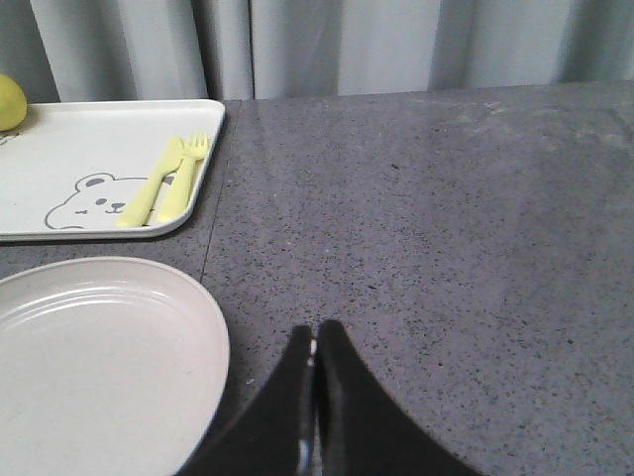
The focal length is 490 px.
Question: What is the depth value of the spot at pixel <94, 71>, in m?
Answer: 0.635 m

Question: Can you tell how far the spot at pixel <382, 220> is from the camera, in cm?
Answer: 41.6 cm

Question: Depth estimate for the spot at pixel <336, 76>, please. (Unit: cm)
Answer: 65.9 cm

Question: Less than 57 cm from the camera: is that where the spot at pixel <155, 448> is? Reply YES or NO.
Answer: YES

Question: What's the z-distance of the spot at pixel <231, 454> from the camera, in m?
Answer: 0.066 m

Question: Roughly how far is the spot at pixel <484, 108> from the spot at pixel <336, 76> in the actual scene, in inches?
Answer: 7.8 in

